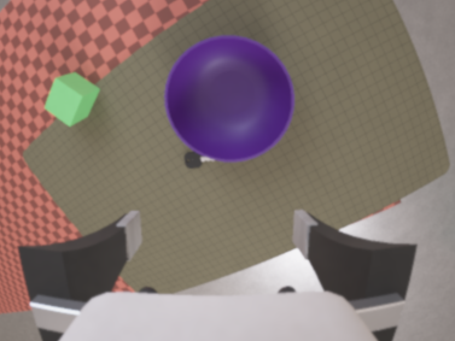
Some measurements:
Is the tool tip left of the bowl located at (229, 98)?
Yes
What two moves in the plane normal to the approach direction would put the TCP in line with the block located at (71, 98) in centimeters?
Left by 17.9 cm, up by 9.4 cm
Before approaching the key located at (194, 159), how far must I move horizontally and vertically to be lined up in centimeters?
Left by 2.9 cm, up by 1.3 cm
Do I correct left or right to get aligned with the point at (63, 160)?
Left
